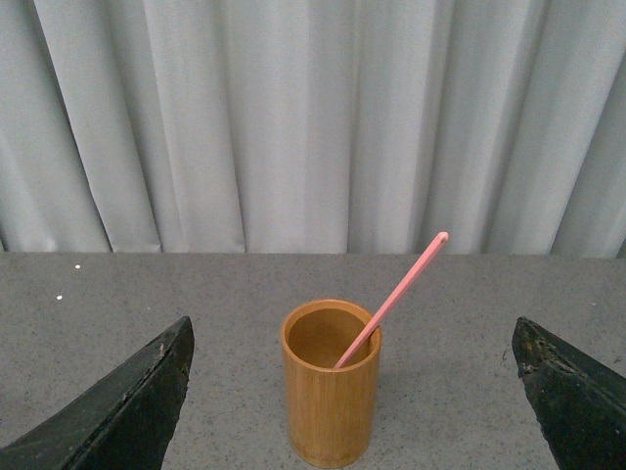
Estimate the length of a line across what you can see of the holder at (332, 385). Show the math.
Real size ≈ 7.1 cm
Edges: (286, 383), (377, 383)
Size in the image = 377 - 286 = 91 px
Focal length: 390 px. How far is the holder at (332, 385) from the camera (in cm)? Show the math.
Distance = focal length · real size / size in the image = 390 · 7.1 / 91 = 30.4 cm
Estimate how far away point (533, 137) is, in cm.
60.0
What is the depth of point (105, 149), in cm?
54.2
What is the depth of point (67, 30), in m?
0.46
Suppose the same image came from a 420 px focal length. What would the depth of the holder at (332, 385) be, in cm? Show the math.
Distance = focal length · real size / size in the image = 420 · 7.1 / 91 = 32.8 cm
